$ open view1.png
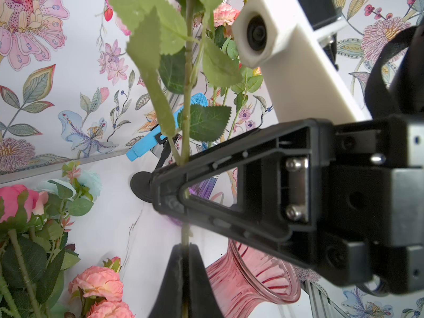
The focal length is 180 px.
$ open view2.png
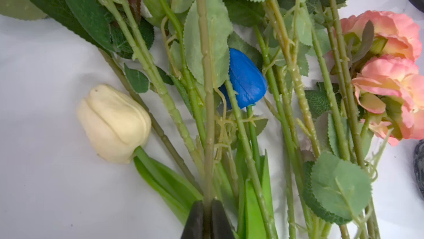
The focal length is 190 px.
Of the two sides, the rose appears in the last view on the right.
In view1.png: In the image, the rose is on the left.
